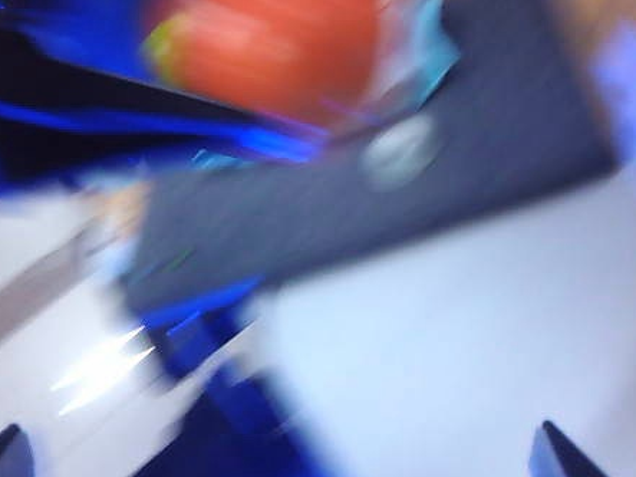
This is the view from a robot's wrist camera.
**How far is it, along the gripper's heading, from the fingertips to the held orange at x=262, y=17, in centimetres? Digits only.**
11.0

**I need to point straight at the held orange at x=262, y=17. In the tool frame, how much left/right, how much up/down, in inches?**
0.6 to the left, 1.1 up

